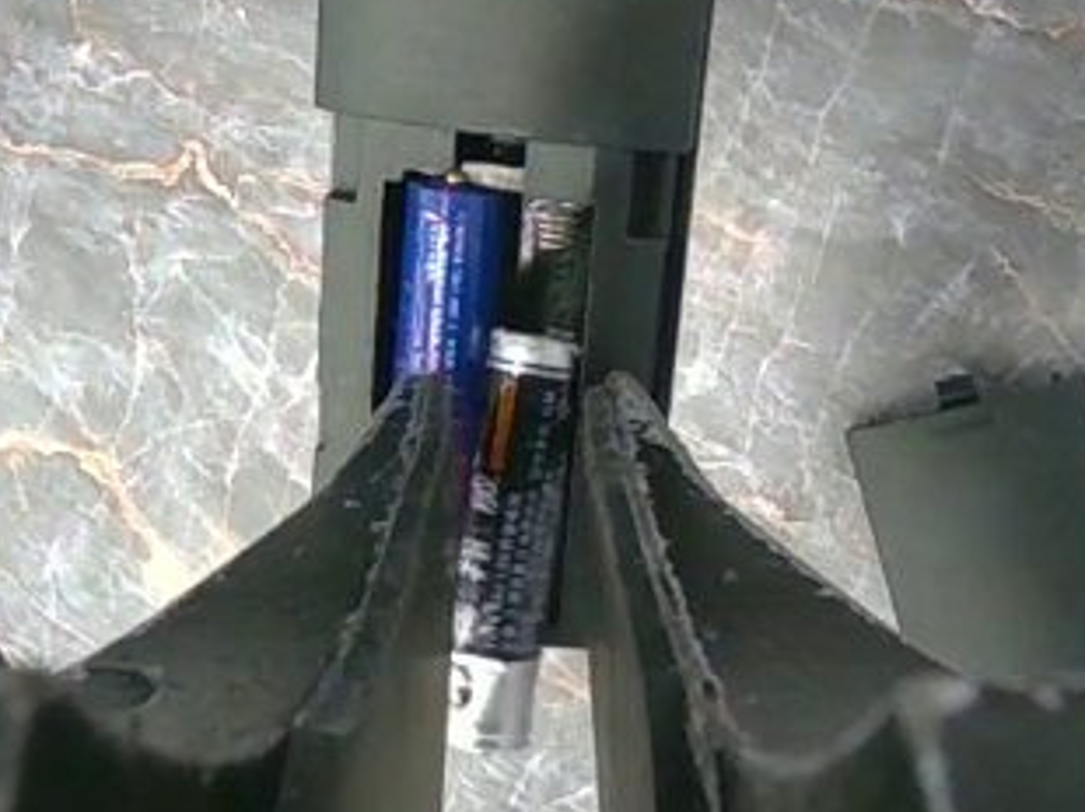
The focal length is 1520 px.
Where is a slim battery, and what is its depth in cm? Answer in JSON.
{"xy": [526, 418], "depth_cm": 15.2}
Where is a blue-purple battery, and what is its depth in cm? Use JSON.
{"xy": [453, 218], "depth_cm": 15.0}
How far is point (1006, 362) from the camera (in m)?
0.24
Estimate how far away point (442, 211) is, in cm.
15.0
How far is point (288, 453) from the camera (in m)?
0.29
